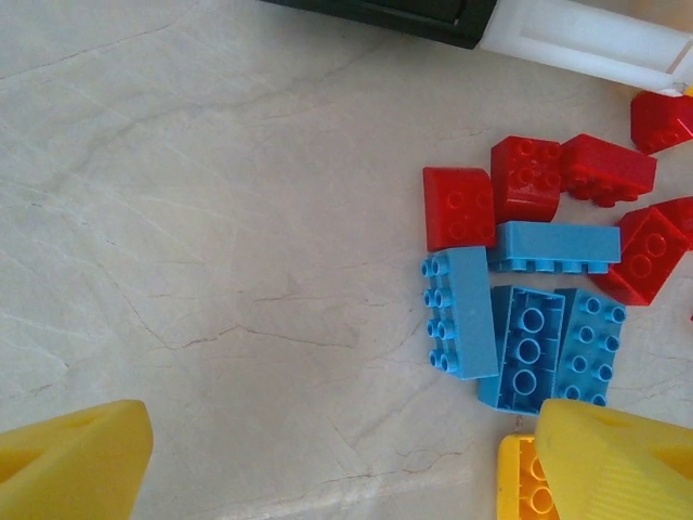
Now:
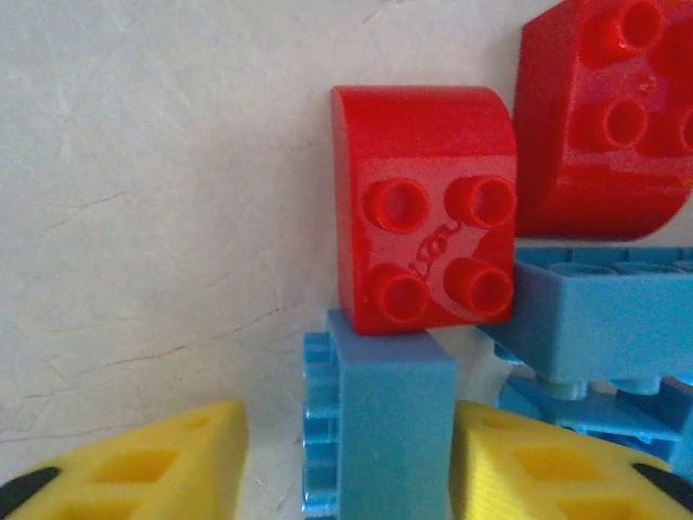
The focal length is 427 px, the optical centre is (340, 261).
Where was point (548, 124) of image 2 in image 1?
[502, 178]
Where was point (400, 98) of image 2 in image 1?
[449, 169]
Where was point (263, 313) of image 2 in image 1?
[397, 251]
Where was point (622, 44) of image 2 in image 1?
[522, 153]
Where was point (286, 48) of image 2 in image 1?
[406, 154]
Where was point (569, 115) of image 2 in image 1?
[508, 174]
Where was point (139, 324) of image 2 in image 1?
[349, 252]
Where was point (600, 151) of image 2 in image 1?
[520, 187]
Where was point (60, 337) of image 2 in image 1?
[320, 255]
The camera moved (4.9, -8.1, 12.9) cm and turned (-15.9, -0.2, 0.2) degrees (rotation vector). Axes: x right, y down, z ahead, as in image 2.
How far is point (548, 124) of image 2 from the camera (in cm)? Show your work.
Same point in image 1: (502, 178)
Lens distortion: small
Without the rotation = (502, 178) rotated by (15.9, 0.2, -0.2) degrees = (520, 43)
Shift in y = 43 - 124 = -81 px
Pixels from centre = 43 - 261 = -218 px
Depth = (focal length * move down - pixels from centre * move ahead) / shift = (427 * (-8.1) - (-218) * 12.9) / (-81) = (-3458.7 - (-2812.2)) / (-81) = -646.5 / (-81) = 8.0 cm
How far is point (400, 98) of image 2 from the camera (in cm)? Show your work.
Same point in image 1: (449, 169)
Lens distortion: small
Without the rotation = (449, 169) rotated by (15.9, 0.2, -0.2) degrees = (462, 33)
Shift in y = 33 - 98 = -65 px
Pixels from centre = 33 - 261 = -228 px
Depth = (focal length * move down - pixels from centre * move ahead) / shift = (427 * (-8.1) - (-228) * 12.9) / (-65) = (-3458.7 - (-2941.2)) / (-65) = -517.5 / (-65) = 8.0 cm
